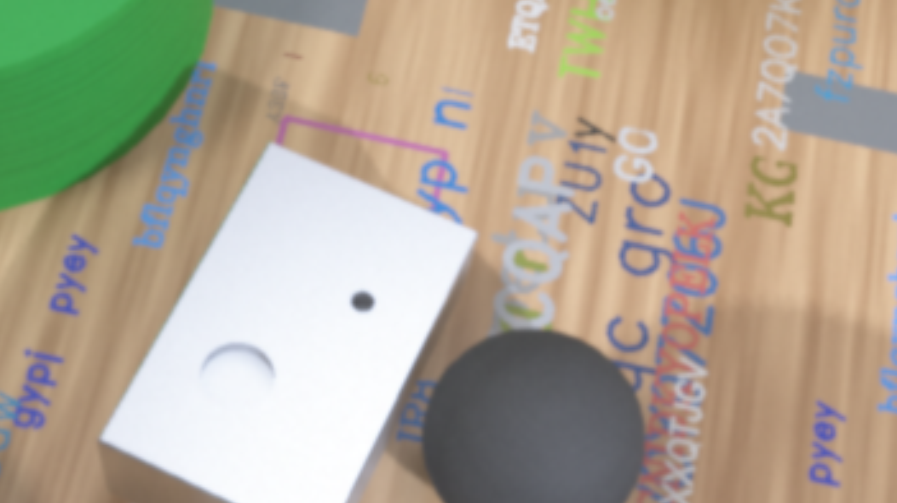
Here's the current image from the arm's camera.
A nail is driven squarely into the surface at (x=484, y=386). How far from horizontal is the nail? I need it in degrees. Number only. 54
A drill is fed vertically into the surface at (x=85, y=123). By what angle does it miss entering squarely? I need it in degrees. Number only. 90
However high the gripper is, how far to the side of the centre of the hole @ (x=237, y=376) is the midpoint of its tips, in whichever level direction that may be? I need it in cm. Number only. 9.8
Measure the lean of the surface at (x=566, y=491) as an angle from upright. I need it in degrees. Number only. 41
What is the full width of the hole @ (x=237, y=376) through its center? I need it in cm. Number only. 1.3
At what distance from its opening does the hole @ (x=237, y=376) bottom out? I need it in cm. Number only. 0.4
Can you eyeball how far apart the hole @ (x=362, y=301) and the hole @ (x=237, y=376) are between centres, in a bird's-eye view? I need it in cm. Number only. 2.7
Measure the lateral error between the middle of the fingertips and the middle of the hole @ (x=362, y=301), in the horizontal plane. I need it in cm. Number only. 11.4
